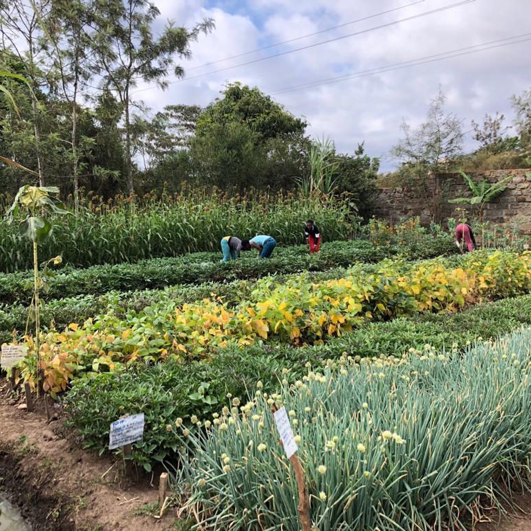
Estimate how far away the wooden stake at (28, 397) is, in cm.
301.4
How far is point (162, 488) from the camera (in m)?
1.956
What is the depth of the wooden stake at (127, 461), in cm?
218.9
